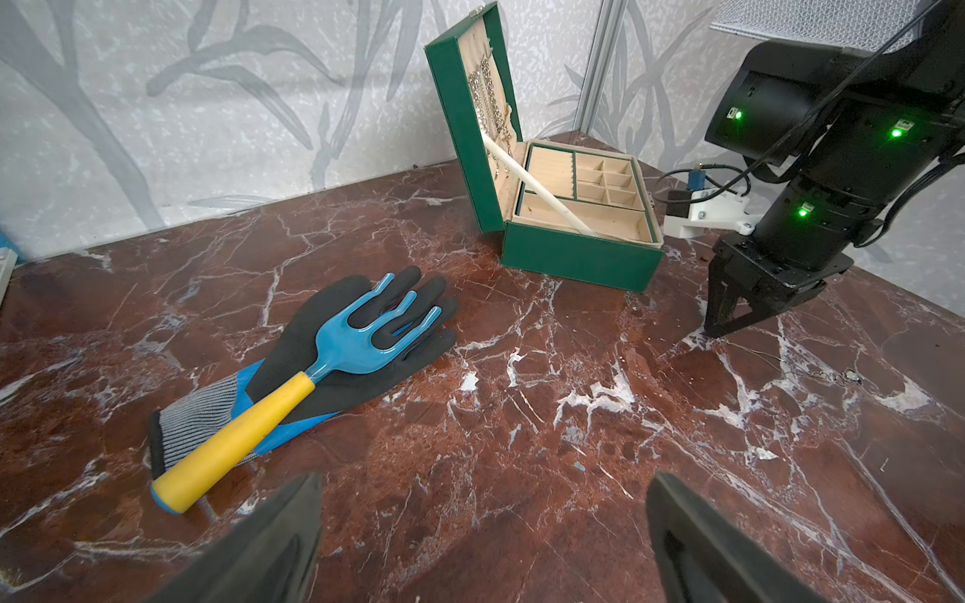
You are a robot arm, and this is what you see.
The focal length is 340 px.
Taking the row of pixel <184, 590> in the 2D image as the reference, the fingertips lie above it.
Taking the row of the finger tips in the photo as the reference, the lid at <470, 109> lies above it.
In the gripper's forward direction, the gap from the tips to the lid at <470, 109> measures 282 mm.
